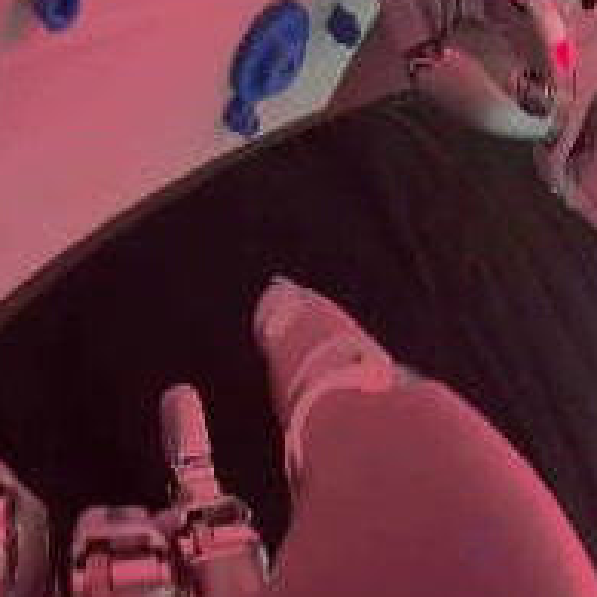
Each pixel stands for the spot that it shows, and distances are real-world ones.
Measured point to point, the spot at <215, 133> and the spot at <237, 96> are 3.0 centimetres apart.
Measured point to point, the spot at <93, 179> and the spot at <10, 62> are 9.2 centimetres apart.
Measured point to point, the spot at <154, 163> and the spot at <378, 35> are 25.7 centimetres apart.
The spot at <185, 148> is at a depth of 27.4 centimetres.
